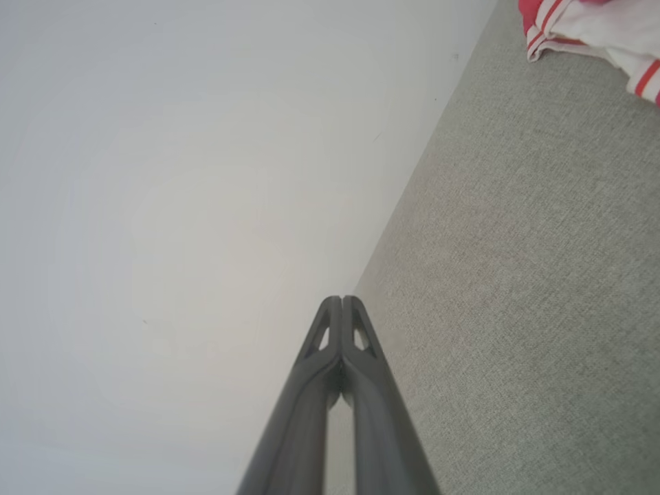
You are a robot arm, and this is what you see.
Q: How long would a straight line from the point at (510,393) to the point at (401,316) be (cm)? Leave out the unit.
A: 12.7
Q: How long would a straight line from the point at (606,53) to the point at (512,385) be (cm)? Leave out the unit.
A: 17.2
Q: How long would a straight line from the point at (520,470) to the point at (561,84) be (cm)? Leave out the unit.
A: 20.6
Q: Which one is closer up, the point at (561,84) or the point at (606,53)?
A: point at (606,53)
